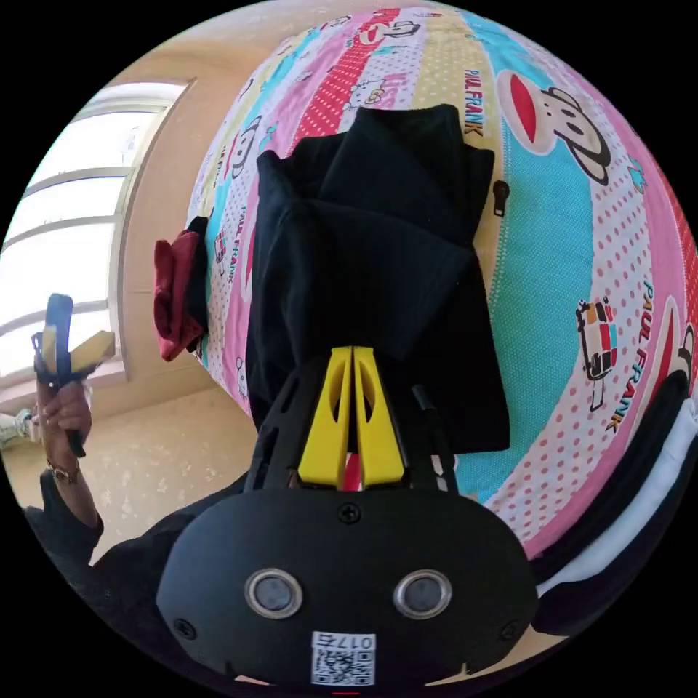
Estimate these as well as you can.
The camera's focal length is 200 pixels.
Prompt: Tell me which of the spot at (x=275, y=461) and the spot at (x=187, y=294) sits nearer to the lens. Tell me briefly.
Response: That would be the spot at (x=275, y=461).

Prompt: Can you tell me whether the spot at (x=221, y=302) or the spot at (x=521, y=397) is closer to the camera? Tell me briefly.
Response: The spot at (x=521, y=397) is nearer.

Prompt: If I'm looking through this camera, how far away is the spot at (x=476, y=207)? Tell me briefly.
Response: 13.1 centimeters from the camera.

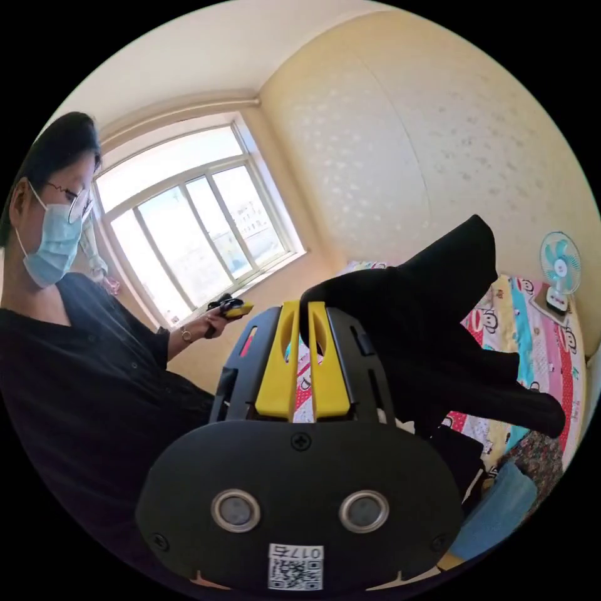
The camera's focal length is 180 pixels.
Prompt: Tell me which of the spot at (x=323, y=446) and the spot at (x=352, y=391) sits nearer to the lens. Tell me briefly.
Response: That would be the spot at (x=323, y=446).

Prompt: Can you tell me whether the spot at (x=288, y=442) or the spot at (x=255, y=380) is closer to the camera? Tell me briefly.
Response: The spot at (x=288, y=442) is nearer.

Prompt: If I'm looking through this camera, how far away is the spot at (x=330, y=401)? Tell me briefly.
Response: 6.2 centimeters from the camera.

